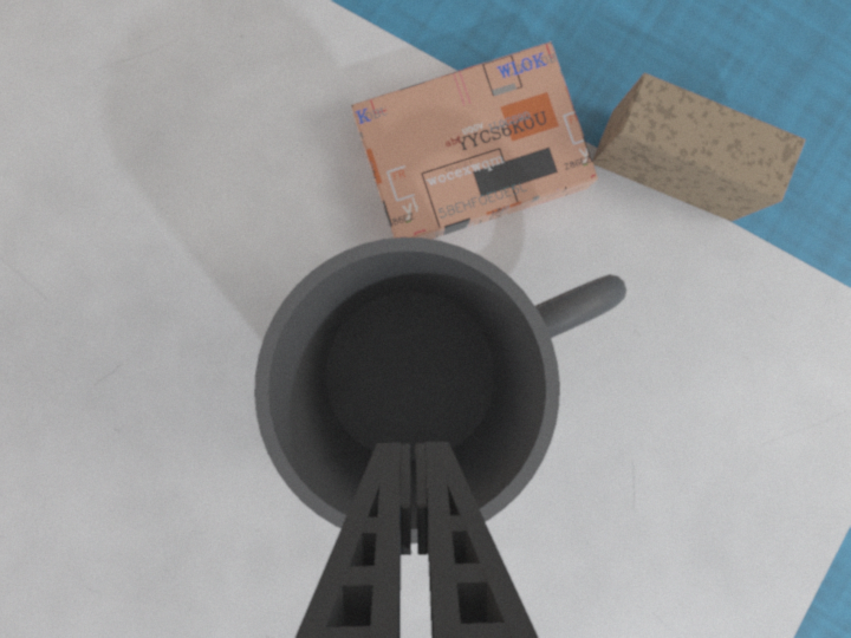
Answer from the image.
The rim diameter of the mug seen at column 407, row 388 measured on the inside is 0.07 metres.
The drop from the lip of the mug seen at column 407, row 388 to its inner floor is 0.09 metres.
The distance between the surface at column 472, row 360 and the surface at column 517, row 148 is 0.09 metres.
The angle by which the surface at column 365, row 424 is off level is 0°.
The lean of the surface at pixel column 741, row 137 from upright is 90°.
